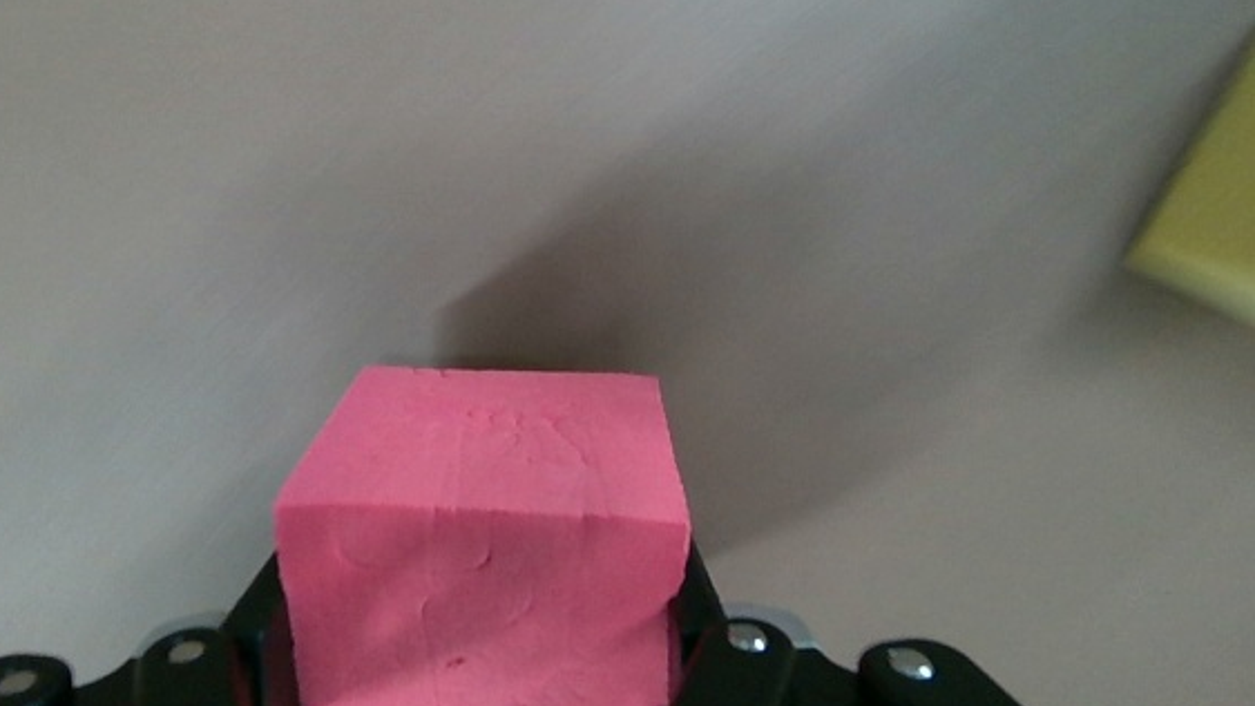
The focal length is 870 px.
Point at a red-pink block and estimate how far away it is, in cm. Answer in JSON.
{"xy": [483, 526], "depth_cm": 12.1}
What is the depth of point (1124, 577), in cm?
18.9
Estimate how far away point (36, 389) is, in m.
0.208
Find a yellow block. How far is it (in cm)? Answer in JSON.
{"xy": [1198, 242], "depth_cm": 15.9}
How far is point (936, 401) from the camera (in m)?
0.187
